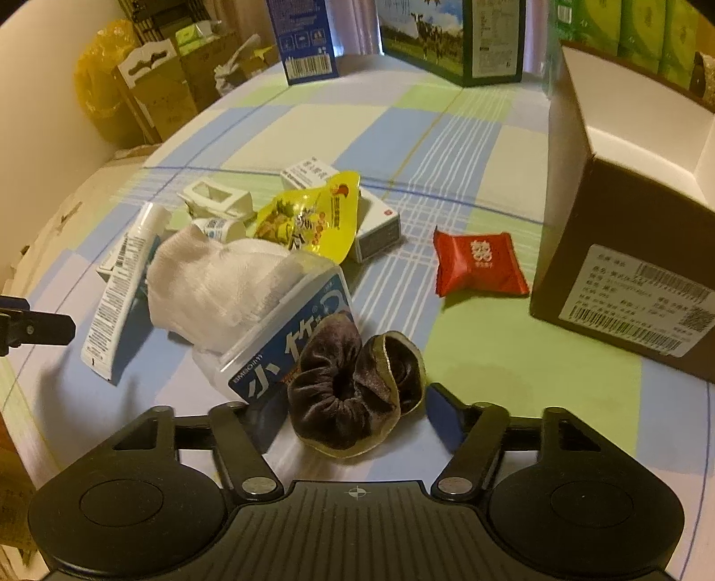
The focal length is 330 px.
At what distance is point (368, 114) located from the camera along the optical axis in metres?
0.37

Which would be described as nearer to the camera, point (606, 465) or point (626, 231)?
point (606, 465)

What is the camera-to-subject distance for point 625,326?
0.15 metres

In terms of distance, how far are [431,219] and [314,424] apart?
0.599ft

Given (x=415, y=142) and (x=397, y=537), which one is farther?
(x=415, y=142)

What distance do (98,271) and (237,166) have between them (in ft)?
0.64

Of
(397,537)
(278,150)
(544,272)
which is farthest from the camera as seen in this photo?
(278,150)

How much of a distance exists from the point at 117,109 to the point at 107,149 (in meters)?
0.28

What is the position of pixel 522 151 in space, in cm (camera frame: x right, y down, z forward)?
(17.6, -16.8, 29.5)

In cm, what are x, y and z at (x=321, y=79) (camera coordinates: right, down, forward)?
(-6.1, -39.5, 47.5)

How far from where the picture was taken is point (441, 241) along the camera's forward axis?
0.671 feet

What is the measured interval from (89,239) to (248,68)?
36.42 inches

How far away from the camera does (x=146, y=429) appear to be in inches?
2.88

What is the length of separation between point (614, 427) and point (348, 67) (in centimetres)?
65.9

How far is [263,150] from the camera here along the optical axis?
35.7 cm

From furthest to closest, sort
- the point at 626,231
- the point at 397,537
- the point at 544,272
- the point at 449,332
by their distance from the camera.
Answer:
the point at 449,332 > the point at 544,272 > the point at 626,231 > the point at 397,537

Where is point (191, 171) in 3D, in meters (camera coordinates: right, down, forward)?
(-0.210, -0.177, 0.365)

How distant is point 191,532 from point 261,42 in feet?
4.59

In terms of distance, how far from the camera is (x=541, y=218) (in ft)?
0.79

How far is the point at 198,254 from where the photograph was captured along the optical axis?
17.1 cm

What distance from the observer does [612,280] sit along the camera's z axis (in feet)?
0.44

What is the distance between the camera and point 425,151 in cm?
30.9

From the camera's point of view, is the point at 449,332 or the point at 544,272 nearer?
the point at 544,272
